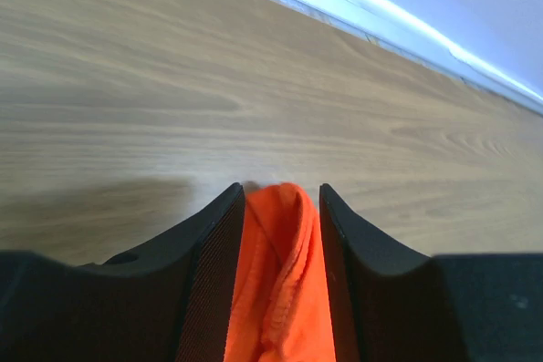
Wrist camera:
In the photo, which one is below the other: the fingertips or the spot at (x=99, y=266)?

the spot at (x=99, y=266)

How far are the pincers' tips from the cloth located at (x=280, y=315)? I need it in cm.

7.3 cm

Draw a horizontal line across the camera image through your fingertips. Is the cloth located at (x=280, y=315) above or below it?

below

